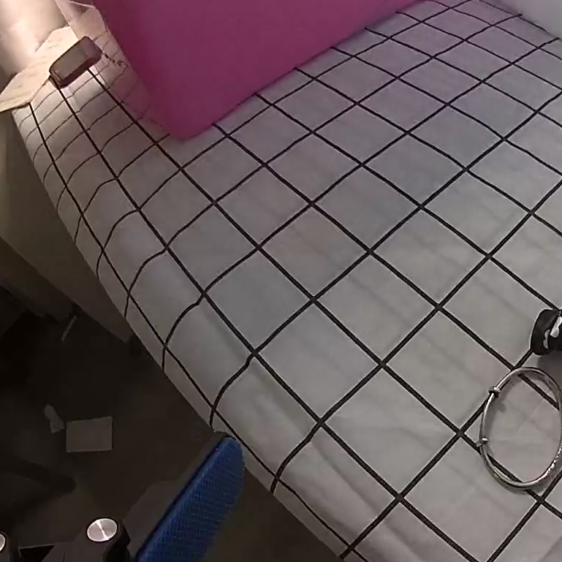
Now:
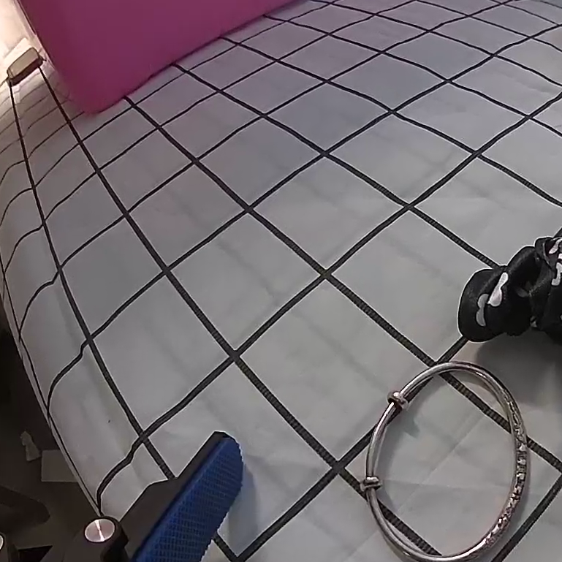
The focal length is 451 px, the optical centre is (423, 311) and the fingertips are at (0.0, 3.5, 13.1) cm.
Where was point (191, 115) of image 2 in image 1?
[292, 156]
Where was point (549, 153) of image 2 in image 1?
out of view
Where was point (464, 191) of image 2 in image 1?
[525, 244]
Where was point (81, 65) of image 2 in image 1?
[176, 97]
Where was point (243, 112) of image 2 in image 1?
[342, 158]
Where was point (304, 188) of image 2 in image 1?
[409, 237]
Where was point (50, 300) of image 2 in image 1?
[201, 319]
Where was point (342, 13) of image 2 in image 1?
[402, 52]
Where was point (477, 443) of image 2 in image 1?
[539, 416]
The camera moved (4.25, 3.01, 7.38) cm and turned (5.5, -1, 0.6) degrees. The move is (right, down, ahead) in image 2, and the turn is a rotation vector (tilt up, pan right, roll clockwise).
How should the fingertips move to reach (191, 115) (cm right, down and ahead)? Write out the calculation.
Match in image 1: (292, 156)
Lens distortion: too large to triangulate
Depth ≈ 19.2 cm
Right of the camera ≈ -11.9 cm
Down from the camera ≈ -10.0 cm
Offset = (right, down, depth) − fingertips = (-11.9, -10.0, 19.2) − (0.0, 3.5, 13.1) = (-11.9, -13.5, 6.1) cm
Between the fingers? no
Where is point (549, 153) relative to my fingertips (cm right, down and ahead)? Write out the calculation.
Match in image 1: out of view, so can't triangulate
Depth ≈ 17.2 cm
Right of the camera ≈ 5.1 cm
Down from the camera ≈ -6.5 cm
Offset = (right, down, depth) − fingertips = (5.1, -6.5, 17.2) − (0.0, 3.5, 13.1) = (5.1, -10.0, 4.1) cm
Between the fingers? no
